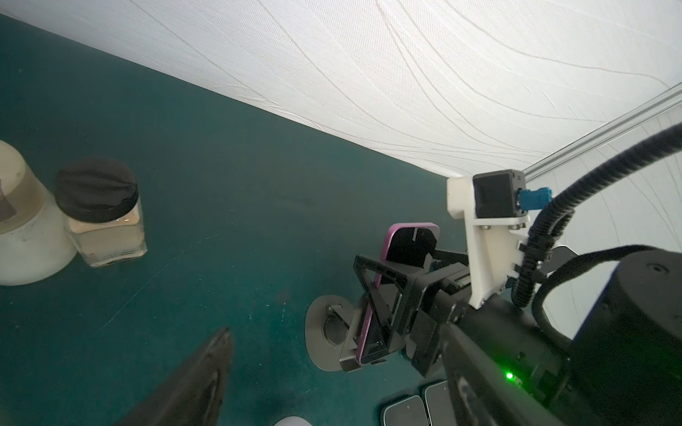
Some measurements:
### Can you tell if the grey phone stand at pixel x=322, y=335 is more than 6.4 in away from the camera?
Yes.

### The grey phone stand at pixel x=322, y=335 from pixel x=445, y=85, distance (inches)?
17.5

### Camera distance of pixel x=73, y=403 (inches)?
7.4

### Can you tell how far pixel x=315, y=220 is from the camera (inches)?
15.2

